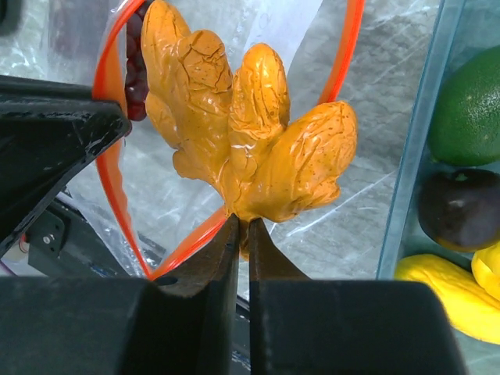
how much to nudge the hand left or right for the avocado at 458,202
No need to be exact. Right: 0.15 m
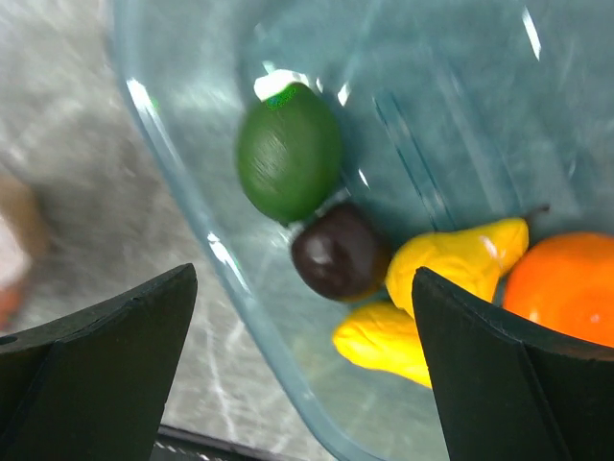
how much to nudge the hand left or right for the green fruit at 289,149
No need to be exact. Left: 0.01 m
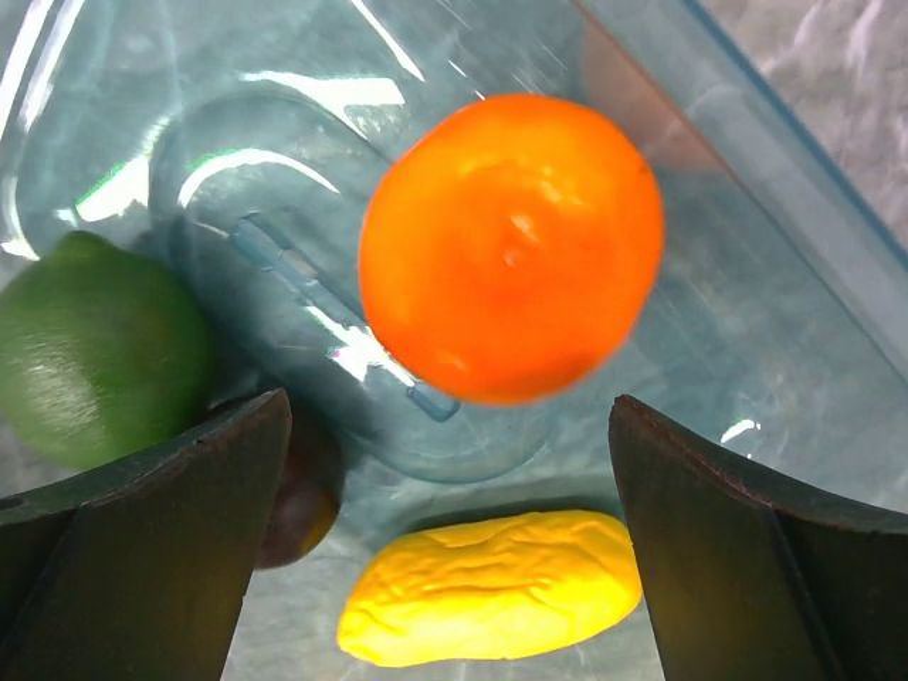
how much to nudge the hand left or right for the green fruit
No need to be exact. Left: 0.11 m
